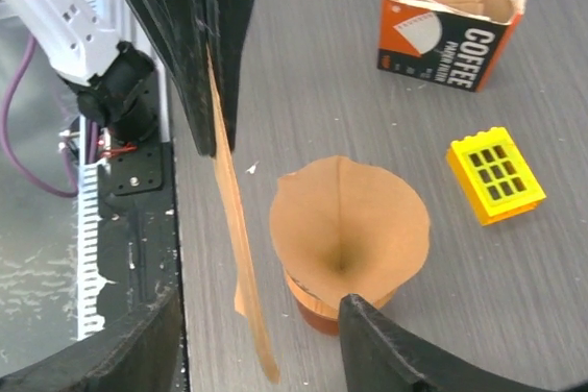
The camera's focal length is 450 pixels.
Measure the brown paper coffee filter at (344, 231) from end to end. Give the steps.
Real size ≈ 10.5 cm
Endpoints: (281, 262), (418, 196)
Size in the image = sqrt((418 - 281)^2 + (262 - 196)^2) = 152 px
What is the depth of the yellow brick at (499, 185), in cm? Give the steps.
Real size ≈ 10.2 cm
Endpoints: (474, 135), (515, 215)
Size in the image = sqrt((515 - 474)^2 + (215 - 135)^2) = 90 px
Distance = focal length * real size / size in the image = 450 * 10.2 / 90 = 51.0 cm
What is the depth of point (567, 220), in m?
0.51
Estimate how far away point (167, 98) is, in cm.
62.6
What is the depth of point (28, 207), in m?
0.60
